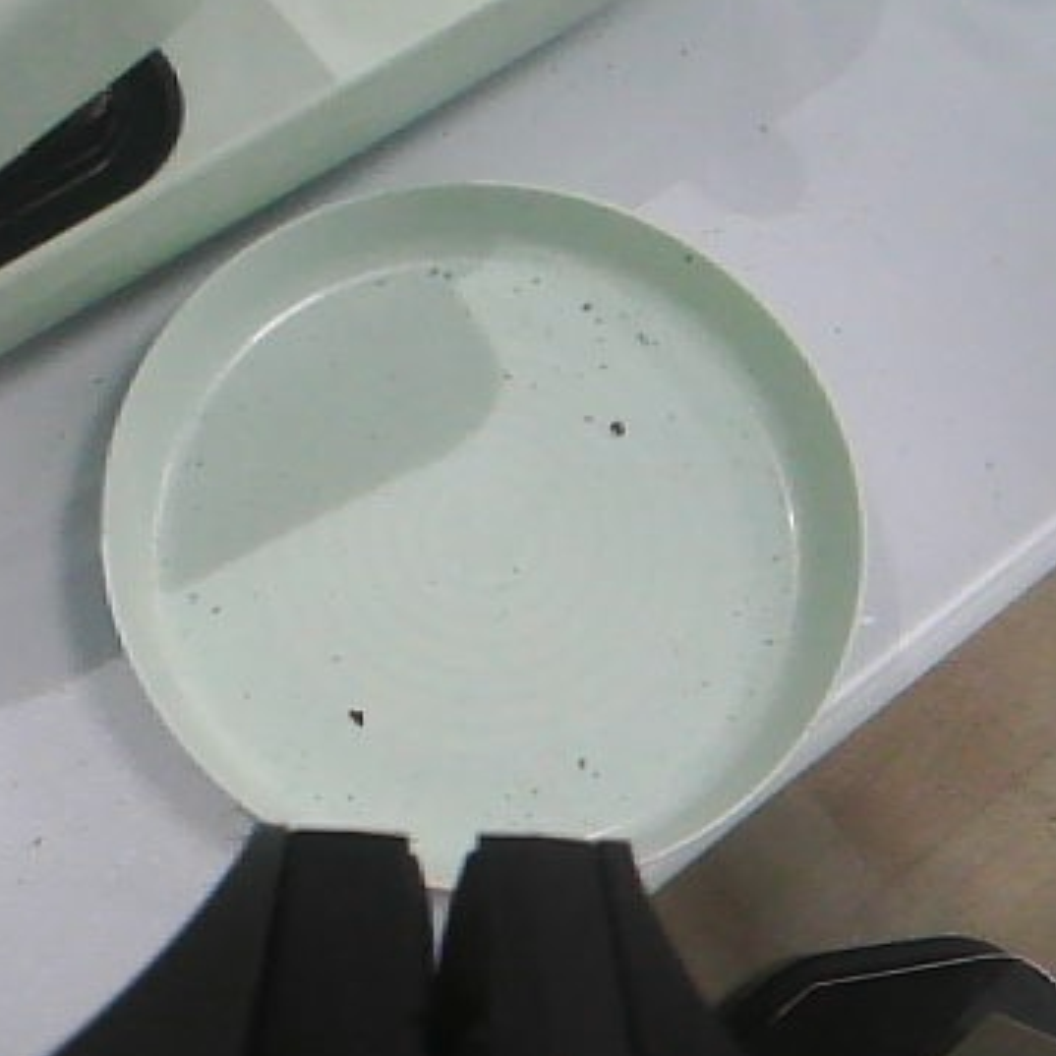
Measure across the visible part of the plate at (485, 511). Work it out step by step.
Real span ≈ 18.4 cm
Edges: (104, 568), (856, 498)
Span in pixels = √((856 − 104)² + (568 − 498)²) = 755 px
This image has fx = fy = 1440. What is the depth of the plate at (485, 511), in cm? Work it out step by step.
Distance from the camera = focal length × real span / span in pixels = 1440 × 18.4 / 755 = 35.1 cm
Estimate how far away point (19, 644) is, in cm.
35.1
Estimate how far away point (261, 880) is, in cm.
10.6
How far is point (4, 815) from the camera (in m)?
0.337
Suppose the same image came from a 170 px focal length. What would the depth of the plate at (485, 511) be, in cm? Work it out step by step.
Distance from the camera = focal length × real span / span in pixels = 170 × 18.4 / 755 = 4.1 cm
